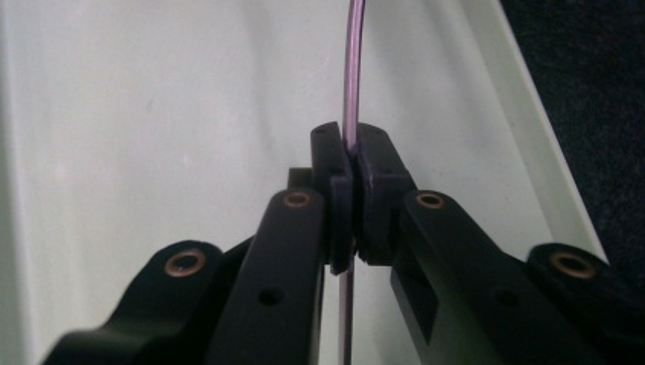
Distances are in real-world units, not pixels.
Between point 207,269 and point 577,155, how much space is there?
17.5 cm

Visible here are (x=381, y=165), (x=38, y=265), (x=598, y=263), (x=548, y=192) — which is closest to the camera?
(x=598, y=263)

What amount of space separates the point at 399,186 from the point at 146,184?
13.9 centimetres

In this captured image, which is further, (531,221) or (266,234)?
(531,221)

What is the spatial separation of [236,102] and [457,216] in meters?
0.13

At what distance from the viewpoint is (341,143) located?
3.94 inches

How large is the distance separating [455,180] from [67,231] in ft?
0.64

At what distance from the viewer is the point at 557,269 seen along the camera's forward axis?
6.1 cm

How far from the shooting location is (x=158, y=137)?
0.17 metres

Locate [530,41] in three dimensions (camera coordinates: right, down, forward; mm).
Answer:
(97, -66, 153)

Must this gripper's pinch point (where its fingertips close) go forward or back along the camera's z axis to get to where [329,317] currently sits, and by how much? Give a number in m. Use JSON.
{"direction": "forward", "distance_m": 0.039}

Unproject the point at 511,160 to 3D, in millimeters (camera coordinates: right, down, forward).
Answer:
(83, -10, 145)

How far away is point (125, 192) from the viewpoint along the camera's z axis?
17.0cm

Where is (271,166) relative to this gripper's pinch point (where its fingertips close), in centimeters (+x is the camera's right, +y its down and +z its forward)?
(-3.0, -0.3, 5.3)

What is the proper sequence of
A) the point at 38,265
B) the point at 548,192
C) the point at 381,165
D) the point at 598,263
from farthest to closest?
the point at 38,265 → the point at 548,192 → the point at 381,165 → the point at 598,263

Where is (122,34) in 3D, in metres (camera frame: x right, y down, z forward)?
(-0.114, -0.084, 0.186)

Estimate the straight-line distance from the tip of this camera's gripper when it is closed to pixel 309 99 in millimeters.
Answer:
68

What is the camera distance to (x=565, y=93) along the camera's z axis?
0.15 meters

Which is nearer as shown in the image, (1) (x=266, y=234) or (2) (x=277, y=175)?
(1) (x=266, y=234)

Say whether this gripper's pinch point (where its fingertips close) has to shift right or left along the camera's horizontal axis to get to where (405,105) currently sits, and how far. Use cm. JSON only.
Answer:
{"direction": "right", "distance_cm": 3.4}

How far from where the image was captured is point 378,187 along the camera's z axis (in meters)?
0.08

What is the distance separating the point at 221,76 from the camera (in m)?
0.17

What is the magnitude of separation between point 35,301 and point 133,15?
0.531ft

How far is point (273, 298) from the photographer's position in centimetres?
5.5

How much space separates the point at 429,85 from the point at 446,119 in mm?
18

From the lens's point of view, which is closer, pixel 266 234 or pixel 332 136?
pixel 266 234

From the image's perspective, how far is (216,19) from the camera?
0.18 m
